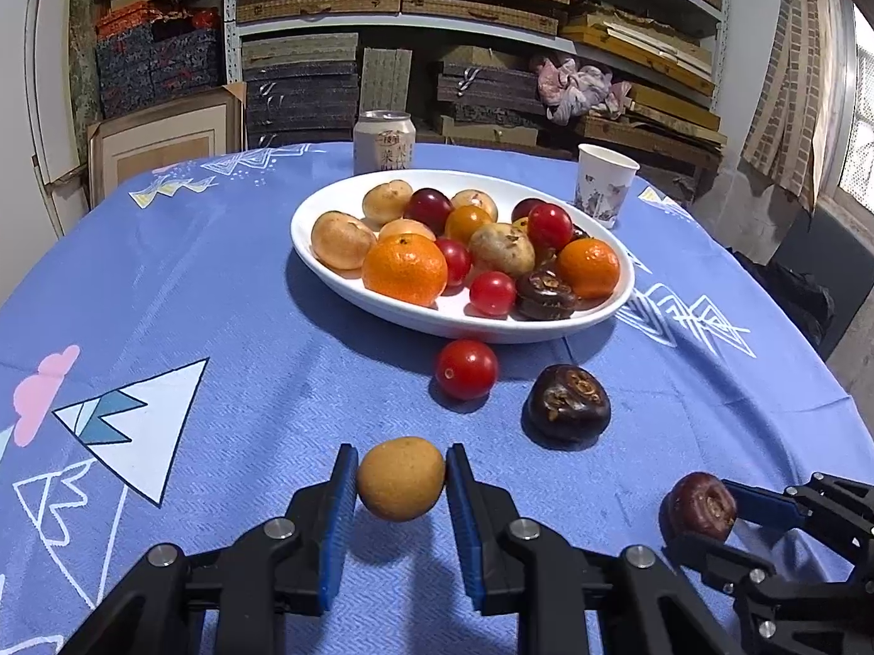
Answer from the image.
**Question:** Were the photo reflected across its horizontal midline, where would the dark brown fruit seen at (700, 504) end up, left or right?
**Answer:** right

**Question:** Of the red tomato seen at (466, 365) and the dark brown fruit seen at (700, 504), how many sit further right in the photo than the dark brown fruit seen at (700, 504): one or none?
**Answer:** none

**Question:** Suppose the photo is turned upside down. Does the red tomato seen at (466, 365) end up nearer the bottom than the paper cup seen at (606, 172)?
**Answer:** no

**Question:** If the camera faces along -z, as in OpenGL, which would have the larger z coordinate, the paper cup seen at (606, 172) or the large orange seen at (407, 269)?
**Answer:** the large orange

